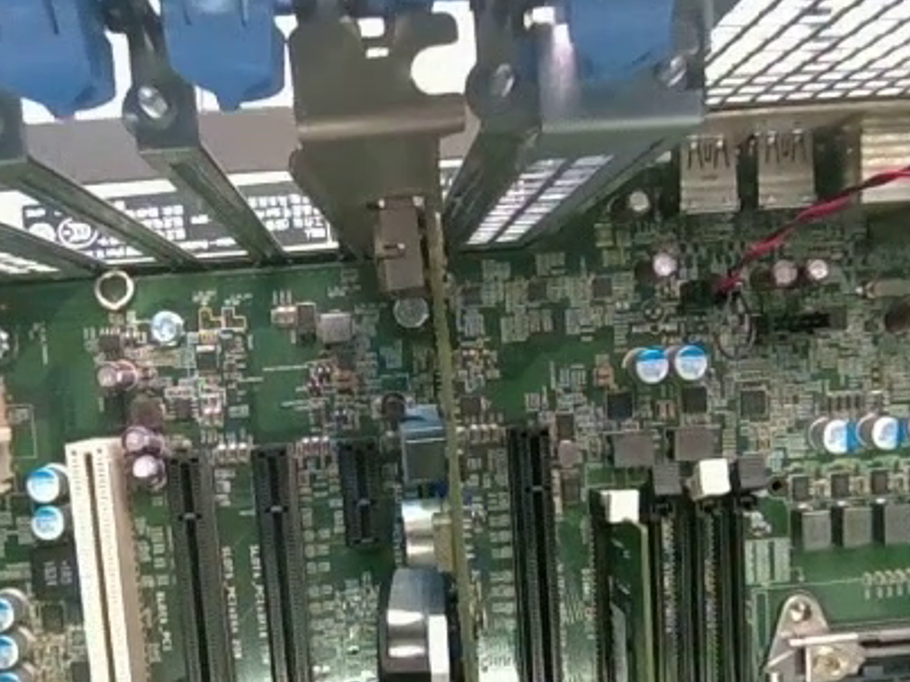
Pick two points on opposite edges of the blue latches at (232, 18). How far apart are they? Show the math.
Actual span ≈ 1.1 cm
Edges: (164, 28), (274, 13)
Span in the image = √((274 - 164)² + (28 - 13)²) = 111 px
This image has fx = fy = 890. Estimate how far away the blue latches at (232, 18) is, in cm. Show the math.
Depth = focal length × actual span / span in the image = 890 × 1.1 / 111 = 8.8 cm
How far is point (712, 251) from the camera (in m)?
0.214
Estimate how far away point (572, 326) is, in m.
0.216
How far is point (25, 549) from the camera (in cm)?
21.4
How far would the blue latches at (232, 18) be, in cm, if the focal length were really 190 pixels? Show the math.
Depth = focal length × actual span / span in the image = 190 × 1.1 / 111 = 1.9 cm
